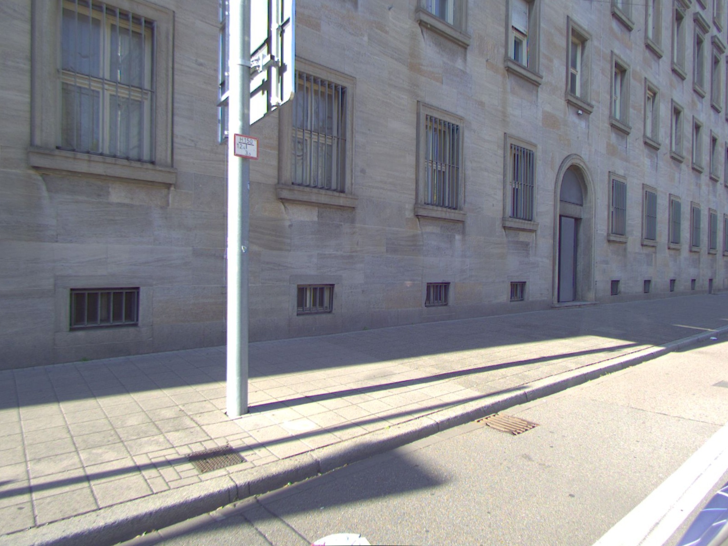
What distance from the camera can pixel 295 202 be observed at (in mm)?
7876

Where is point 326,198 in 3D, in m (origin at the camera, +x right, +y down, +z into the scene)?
(-0.67, -1.30, 8.16)

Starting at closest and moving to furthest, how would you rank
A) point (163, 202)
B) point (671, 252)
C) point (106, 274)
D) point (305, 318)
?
point (106, 274)
point (163, 202)
point (305, 318)
point (671, 252)

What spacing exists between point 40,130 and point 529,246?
36.9 feet

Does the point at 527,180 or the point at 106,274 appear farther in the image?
the point at 527,180

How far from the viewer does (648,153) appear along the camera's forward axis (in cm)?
1834

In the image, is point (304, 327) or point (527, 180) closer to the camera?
point (304, 327)

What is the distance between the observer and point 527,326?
32.2 feet

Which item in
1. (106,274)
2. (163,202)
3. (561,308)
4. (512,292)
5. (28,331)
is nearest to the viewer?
(28,331)

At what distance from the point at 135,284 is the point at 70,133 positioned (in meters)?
2.07

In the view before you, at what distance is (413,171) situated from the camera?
31.9 ft

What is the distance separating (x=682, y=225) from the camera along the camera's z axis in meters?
21.0

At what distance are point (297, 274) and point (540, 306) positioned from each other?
8224 mm

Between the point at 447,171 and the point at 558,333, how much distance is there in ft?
14.3

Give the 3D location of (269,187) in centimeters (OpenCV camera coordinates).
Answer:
(-157, -137, 754)

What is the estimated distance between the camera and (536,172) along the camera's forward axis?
12.8 metres

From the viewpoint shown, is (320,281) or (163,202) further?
(320,281)

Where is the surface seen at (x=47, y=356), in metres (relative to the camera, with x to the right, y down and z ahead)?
(-3.92, 0.99, 5.64)

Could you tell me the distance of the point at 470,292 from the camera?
11061 millimetres

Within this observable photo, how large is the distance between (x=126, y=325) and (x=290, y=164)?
3.53 m

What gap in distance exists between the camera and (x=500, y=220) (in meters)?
11.8

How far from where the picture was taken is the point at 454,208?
10402 mm

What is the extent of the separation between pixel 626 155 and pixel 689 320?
7.38 m
